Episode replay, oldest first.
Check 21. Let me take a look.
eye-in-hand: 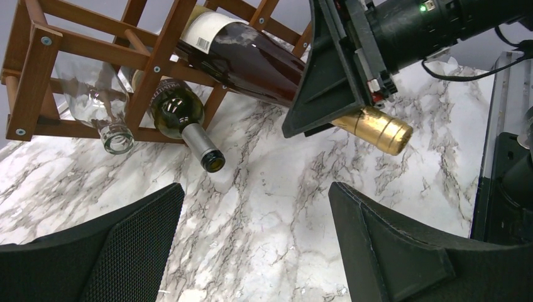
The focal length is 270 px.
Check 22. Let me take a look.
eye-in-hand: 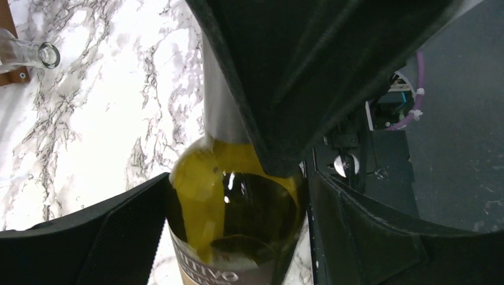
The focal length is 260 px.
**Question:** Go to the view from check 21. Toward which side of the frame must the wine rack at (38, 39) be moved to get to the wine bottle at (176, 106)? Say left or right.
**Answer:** right

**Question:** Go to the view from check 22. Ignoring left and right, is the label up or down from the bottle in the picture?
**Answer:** down

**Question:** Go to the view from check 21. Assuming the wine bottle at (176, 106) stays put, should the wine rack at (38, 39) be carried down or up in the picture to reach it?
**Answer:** down

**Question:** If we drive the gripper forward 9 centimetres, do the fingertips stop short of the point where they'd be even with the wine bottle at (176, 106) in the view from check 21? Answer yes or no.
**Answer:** yes

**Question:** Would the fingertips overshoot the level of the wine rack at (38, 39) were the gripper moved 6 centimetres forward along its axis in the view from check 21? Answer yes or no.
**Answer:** no

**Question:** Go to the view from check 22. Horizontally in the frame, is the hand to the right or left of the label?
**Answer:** right

